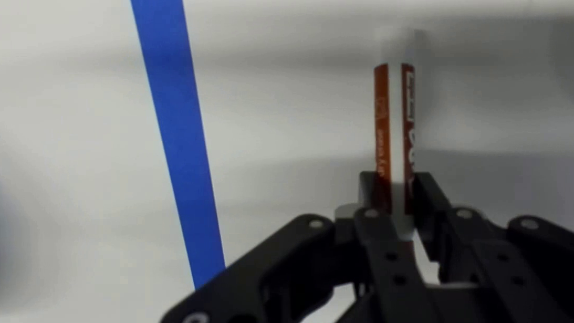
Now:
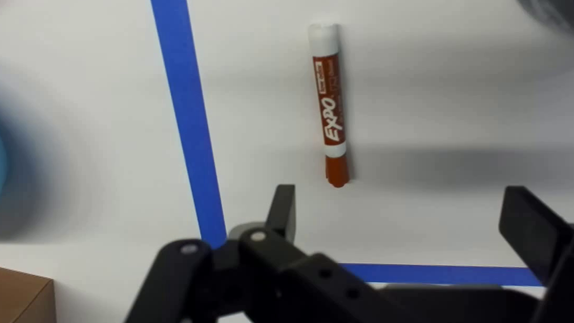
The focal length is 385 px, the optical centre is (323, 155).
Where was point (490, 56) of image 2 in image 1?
[573, 90]
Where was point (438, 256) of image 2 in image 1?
hidden
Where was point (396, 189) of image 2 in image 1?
hidden
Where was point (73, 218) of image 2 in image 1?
[30, 283]
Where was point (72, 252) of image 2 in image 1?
[30, 321]
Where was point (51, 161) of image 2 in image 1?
out of view
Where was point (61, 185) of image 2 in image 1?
[13, 245]
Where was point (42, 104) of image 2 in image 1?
out of view
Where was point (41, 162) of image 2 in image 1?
out of view
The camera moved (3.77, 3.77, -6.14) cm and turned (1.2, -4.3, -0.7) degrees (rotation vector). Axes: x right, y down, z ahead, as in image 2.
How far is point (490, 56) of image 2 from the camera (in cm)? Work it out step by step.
Match in image 1: (573, 90)
Lens distortion: small
Without the rotation = (573, 90) rotated by (-1.2, 4.3, 0.7) degrees = (616, 98)
Disparity in x = 616 − 490 = 126 px
Pixels from centre = 616 − 323 = 293 px
Depth = (focal length × move right − pixels from centre × move ahead) ÷ disparity = (385 × 3.77 − 293 × (-6.14)) ÷ 126 = (1451.45 − (-1799.02)) ÷ 126 = 3250.47 ÷ 126 = 25.8 cm
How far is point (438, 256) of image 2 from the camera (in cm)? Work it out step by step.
Match in image 1: hidden, so can't triangulate
Depth ≈ 35.1 cm
